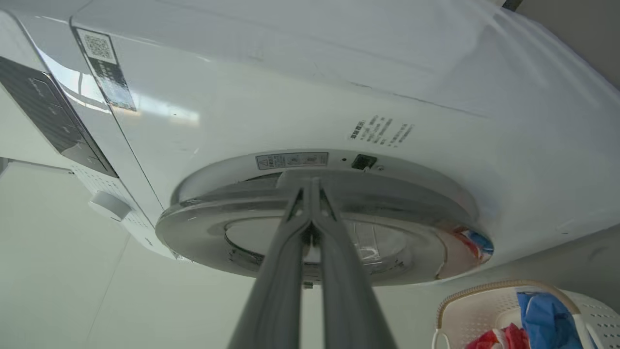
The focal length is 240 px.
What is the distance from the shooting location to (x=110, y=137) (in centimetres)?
22.6

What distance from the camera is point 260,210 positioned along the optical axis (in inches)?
8.48

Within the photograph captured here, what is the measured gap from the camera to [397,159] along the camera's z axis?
0.761 feet

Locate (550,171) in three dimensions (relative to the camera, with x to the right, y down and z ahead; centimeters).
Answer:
(26.1, -0.1, 24.5)

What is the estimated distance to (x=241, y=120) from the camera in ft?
0.655

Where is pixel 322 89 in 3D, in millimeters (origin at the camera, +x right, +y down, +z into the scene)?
(12, -61, 176)

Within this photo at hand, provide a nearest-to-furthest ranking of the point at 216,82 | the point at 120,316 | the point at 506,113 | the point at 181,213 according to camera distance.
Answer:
the point at 216,82 < the point at 506,113 < the point at 181,213 < the point at 120,316

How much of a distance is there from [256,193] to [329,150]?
0.078 metres

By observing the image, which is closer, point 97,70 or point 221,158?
point 97,70

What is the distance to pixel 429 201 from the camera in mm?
222

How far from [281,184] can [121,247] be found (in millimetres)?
1291

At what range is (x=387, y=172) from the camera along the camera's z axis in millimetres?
244

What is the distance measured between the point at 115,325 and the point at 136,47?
4.072 ft

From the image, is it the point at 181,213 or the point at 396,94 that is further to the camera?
the point at 181,213

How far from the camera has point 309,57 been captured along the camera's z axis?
0.180 m

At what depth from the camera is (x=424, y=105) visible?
189 millimetres

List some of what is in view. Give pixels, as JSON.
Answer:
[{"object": "door", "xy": [411, 228]}]

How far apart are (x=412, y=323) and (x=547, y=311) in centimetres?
55.1
